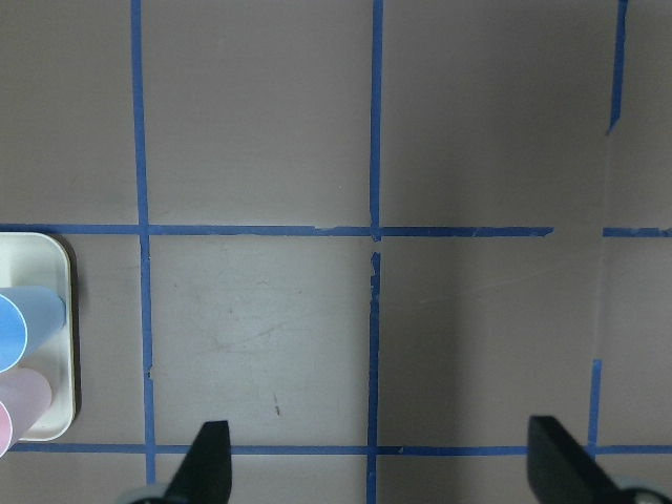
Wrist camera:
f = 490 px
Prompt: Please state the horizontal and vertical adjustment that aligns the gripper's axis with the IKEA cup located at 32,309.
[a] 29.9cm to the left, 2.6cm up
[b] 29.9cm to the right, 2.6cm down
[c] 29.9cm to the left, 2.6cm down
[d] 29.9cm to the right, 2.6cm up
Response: [c]

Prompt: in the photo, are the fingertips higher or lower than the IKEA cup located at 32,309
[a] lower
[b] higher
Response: [a]

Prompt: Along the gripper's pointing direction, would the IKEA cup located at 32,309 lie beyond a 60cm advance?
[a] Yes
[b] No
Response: [b]

